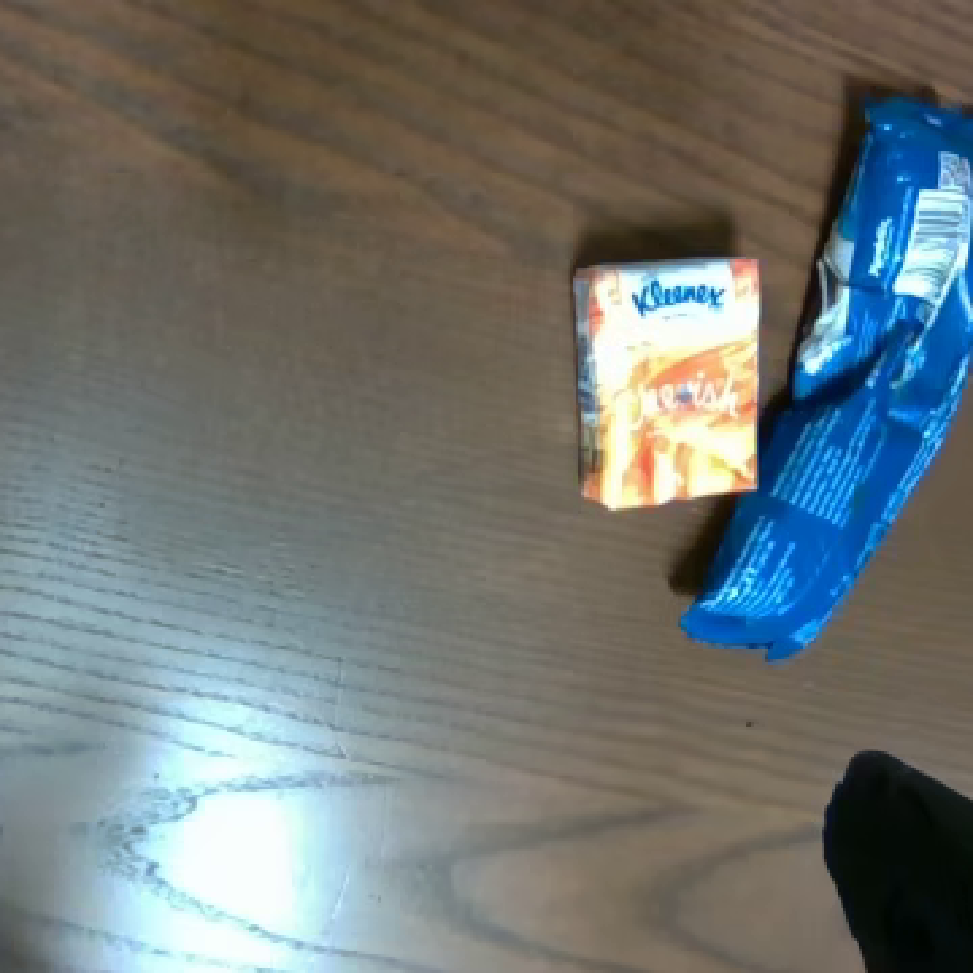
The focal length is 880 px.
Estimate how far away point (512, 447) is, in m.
0.291
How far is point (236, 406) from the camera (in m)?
0.271
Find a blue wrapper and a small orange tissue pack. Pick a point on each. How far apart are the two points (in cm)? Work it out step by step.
Blue wrapper: at (914, 247), depth ≈ 27.2 cm
Small orange tissue pack: at (666, 314), depth ≈ 26.1 cm
Gap across the image ≈ 8.5 cm
Depth gap = 27.2 − 26.1 = 1.1 cm
Distance = √(gap across the image² + depth gap²) = √(8.5² + 1.1²) = 8.6 cm
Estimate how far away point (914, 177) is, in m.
0.267
